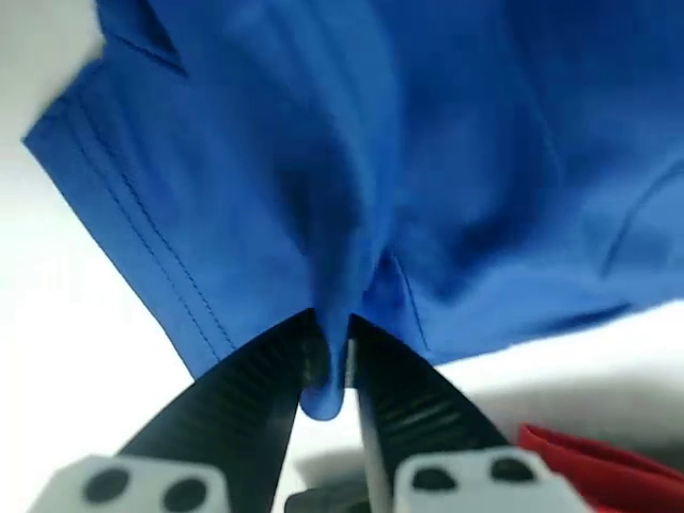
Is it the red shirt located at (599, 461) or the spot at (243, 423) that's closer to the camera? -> spot at (243, 423)
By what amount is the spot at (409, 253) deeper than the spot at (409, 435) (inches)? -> 1.7
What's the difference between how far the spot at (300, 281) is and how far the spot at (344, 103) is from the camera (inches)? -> 1.0
